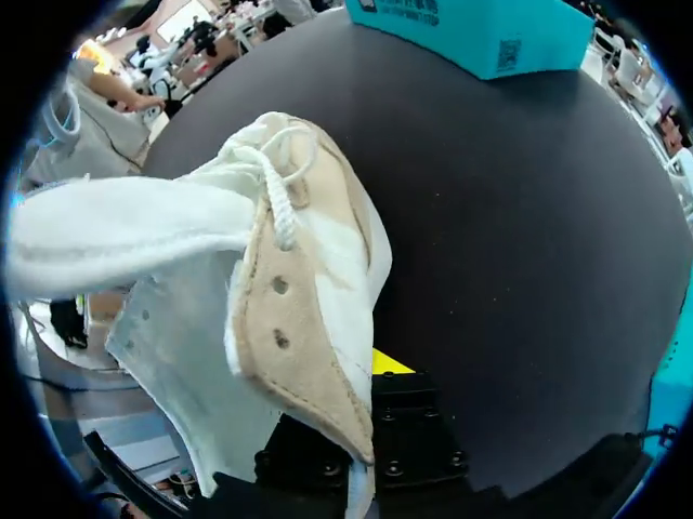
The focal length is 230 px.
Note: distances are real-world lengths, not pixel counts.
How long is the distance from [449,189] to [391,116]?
97mm

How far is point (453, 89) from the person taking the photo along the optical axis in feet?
0.571

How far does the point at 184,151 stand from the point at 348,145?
346 mm

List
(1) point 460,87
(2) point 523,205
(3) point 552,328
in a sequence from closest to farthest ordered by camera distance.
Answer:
(3) point 552,328
(2) point 523,205
(1) point 460,87

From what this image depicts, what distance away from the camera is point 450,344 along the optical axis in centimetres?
13.8

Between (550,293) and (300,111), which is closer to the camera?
(550,293)

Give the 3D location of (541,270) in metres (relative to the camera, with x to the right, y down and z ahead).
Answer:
(0.131, 0.003, 0.129)

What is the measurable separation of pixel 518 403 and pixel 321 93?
1.196 ft

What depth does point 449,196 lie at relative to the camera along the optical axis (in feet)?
0.510

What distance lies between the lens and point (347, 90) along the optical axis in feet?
0.673

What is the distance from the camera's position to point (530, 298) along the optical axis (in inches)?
5.04

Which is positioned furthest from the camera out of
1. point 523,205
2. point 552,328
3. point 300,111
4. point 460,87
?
point 300,111

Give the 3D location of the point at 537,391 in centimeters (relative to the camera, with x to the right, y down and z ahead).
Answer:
(13.0, 9.4, 11.2)

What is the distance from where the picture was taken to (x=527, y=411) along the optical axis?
0.110 m

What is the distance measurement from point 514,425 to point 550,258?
0.425ft

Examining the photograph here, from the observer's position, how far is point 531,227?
136 millimetres

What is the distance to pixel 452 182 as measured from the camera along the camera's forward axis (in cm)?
15.7

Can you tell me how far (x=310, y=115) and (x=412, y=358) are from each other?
0.841 ft

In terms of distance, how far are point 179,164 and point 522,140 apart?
19.62 inches

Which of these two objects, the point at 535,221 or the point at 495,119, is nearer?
the point at 535,221

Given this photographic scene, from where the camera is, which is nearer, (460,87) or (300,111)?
(460,87)

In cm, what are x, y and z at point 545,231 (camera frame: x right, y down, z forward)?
(14.0, -2.6, 13.2)

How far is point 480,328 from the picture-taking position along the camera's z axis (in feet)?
0.441
